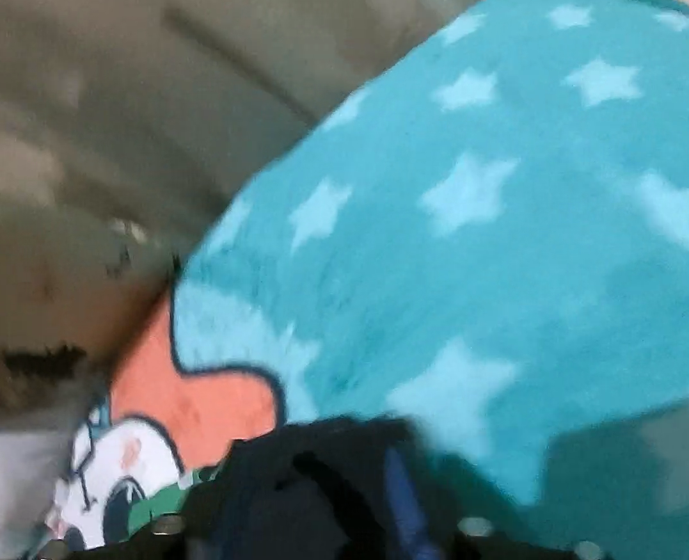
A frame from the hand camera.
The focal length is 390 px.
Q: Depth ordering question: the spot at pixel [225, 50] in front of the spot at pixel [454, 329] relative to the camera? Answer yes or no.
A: no
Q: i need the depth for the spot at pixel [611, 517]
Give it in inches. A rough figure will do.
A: 4 in
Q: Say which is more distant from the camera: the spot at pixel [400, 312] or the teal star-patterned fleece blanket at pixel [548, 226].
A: the spot at pixel [400, 312]
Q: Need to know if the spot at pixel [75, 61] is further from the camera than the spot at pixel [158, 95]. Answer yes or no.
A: no
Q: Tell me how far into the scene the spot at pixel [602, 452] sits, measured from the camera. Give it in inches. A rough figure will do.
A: 5 in
